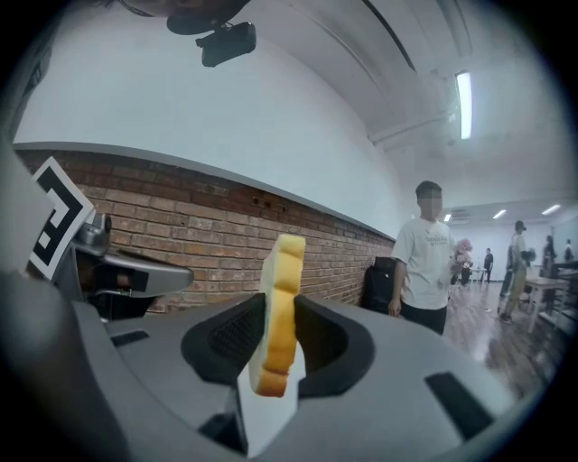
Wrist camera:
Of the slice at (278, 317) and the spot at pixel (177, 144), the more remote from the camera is the spot at pixel (177, 144).
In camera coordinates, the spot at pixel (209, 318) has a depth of 6.2 cm.
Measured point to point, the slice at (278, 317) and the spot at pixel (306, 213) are 86.1 cm apart.
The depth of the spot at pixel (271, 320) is 9.4 cm.
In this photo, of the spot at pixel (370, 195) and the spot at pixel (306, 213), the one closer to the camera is the spot at pixel (306, 213).
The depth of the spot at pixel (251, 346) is 8.2 cm.
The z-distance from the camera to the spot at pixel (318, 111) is 90.5 cm.
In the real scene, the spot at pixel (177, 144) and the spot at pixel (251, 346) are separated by 64.7 cm, point to point.
